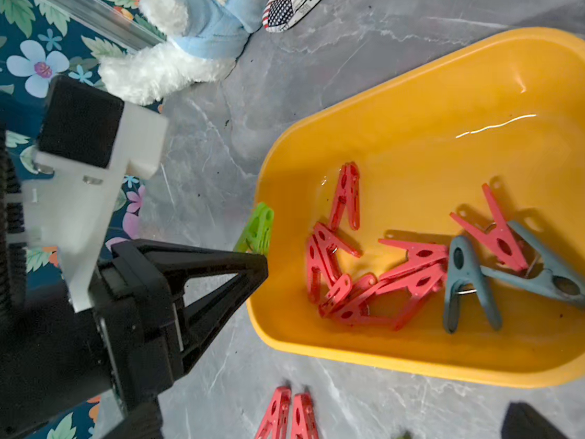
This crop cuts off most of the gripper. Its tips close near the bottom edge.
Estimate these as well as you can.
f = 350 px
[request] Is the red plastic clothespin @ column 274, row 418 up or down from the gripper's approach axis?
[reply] down
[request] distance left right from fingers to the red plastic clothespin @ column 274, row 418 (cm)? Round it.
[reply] 4 cm to the left
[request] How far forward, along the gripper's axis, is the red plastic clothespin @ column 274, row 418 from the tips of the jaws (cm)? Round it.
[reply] 14 cm
